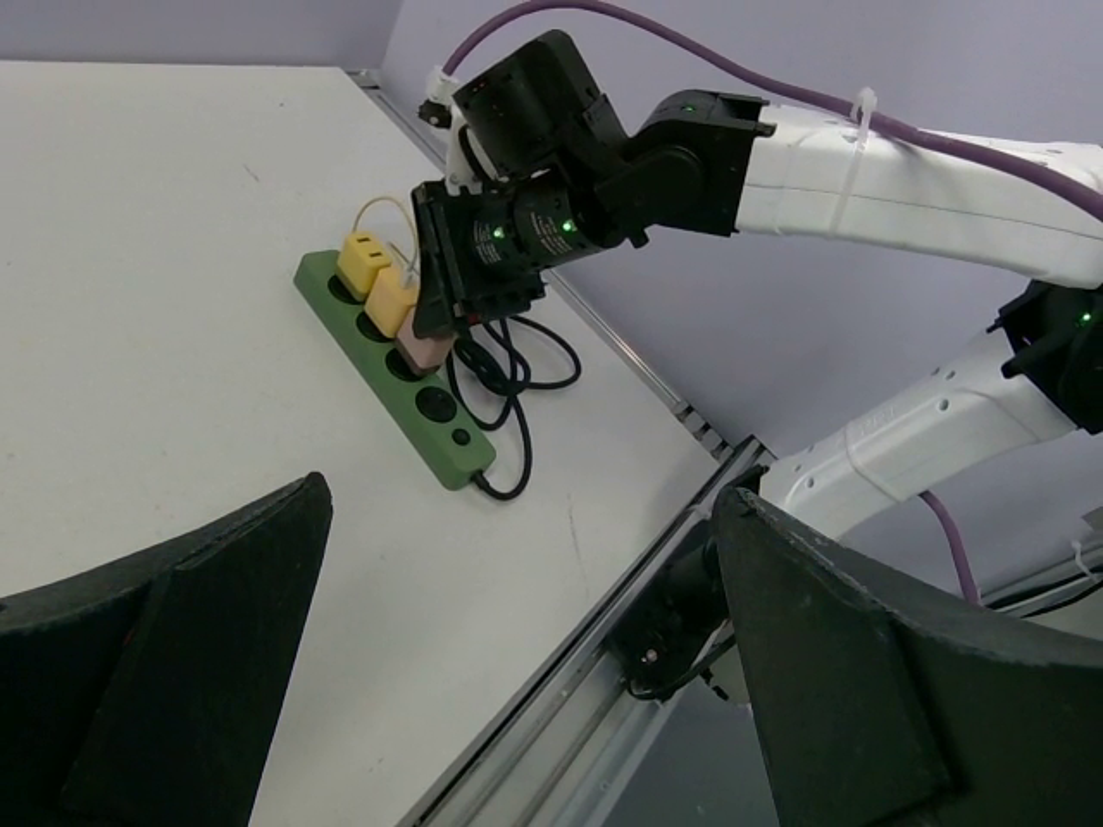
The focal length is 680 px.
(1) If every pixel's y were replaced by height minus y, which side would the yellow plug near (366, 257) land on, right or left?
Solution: left
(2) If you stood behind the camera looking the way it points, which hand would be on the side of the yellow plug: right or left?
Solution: left
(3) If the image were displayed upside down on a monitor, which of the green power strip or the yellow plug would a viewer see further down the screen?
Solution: the yellow plug
